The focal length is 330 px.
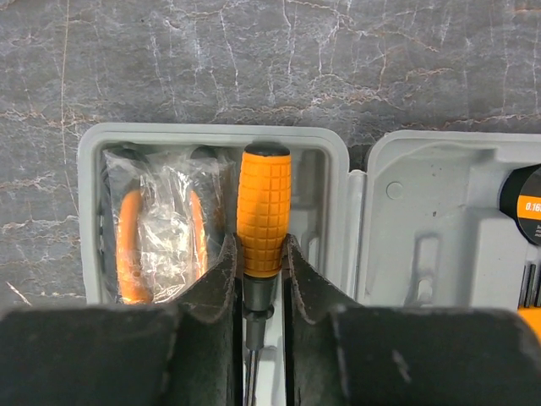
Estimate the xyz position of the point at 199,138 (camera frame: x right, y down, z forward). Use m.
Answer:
(-0.031, -0.029, 0.145)

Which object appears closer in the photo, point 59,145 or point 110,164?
point 110,164

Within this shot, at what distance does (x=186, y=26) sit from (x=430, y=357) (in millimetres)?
172

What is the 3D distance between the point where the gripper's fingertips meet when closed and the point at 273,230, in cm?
1.7

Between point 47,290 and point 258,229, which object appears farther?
point 47,290

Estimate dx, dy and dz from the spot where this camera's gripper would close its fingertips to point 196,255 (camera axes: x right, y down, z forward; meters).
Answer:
(-0.031, 0.006, 0.001)

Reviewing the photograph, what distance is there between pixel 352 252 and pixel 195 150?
95 millimetres

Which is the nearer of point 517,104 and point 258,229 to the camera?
point 258,229

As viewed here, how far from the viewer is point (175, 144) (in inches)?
5.75

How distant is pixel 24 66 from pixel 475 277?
0.839ft

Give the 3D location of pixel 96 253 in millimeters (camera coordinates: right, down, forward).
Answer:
(-82, 23, 157)

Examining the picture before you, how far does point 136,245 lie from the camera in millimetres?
152

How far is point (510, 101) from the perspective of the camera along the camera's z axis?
6.32 inches

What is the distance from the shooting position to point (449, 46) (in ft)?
0.516

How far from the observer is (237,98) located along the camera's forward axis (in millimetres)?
164

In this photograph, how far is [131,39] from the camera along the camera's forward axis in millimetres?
161

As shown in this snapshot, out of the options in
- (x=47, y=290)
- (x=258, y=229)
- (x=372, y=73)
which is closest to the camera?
(x=258, y=229)

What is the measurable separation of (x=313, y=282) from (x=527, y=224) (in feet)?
0.421

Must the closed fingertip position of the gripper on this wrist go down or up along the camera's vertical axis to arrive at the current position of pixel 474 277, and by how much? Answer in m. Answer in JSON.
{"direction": "down", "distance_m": 0.022}

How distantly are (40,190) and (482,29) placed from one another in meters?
0.236

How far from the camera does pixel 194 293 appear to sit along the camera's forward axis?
0.086 metres

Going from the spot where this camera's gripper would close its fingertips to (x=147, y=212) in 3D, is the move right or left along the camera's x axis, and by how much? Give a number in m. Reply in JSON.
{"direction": "left", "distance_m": 0.053}

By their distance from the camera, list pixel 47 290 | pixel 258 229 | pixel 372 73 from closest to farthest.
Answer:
pixel 258 229, pixel 372 73, pixel 47 290

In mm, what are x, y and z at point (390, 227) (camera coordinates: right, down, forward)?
(64, 12, 172)

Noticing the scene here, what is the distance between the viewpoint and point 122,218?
5.93 inches

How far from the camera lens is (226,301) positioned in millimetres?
79

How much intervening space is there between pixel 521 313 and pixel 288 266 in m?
0.141
